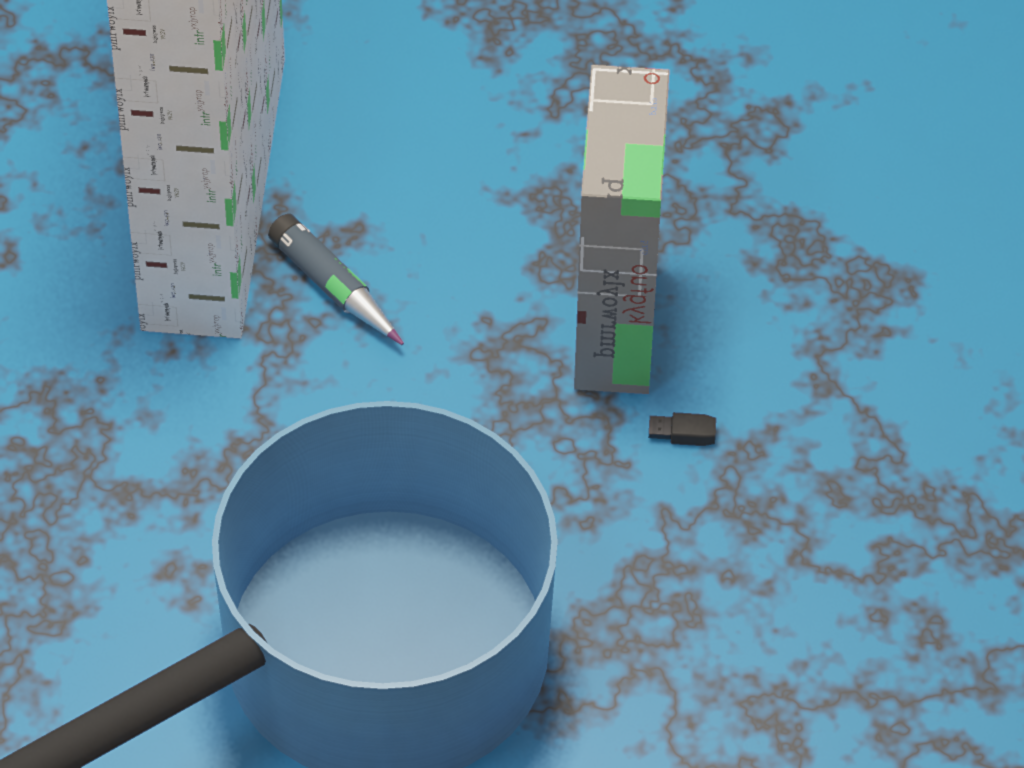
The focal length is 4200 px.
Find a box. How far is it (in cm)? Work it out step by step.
Position in the image: (620, 228)
Opposite edges: (580, 226), (658, 231)
Span in the image = √((658 - 580)² + (231 - 226)²) = 78 px
True span ≈ 3.9 cm
Depth = focal length · true span / span in the image = 4200 · 3.9 / 78 = 210.0 cm
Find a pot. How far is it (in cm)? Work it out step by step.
Position in the image: (363, 596)
Opposite edges: (279, 432), (279, 749)
Span in the image = 749 - 432 = 317 px
True span ≈ 15.8 cm
Depth = focal length · true span / span in the image = 4200 · 15.8 / 317 = 209.3 cm
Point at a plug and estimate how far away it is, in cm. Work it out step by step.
Position in the image: (684, 428)
Opposite edges: (649, 426), (715, 430)
Span in the image = √((715 - 649)² + (430 - 426)²) = 66 px
True span ≈ 3.5 cm
Depth = focal length · true span / span in the image = 4200 · 3.5 / 66 = 222.7 cm
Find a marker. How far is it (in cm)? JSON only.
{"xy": [329, 273], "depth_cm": 226.0}
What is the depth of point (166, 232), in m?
2.19
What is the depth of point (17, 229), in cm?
229.7
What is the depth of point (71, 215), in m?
2.30
